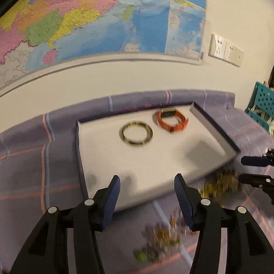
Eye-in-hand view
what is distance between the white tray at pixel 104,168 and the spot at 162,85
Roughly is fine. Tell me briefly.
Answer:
Straight line: 284 millimetres.
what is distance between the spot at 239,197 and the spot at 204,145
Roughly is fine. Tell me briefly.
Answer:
Straight line: 137 millimetres.
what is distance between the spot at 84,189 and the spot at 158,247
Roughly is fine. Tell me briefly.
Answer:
Straight line: 124 millimetres.
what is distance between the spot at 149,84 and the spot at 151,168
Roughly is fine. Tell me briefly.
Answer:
Straight line: 237 millimetres.
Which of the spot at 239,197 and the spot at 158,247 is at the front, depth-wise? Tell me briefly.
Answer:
The spot at 158,247.
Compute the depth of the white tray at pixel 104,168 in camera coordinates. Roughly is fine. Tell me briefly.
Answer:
It's about 203 millimetres away.
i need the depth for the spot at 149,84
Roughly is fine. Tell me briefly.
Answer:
337 millimetres from the camera.
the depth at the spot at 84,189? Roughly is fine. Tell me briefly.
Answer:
The camera is 149 millimetres from the spot at 84,189.
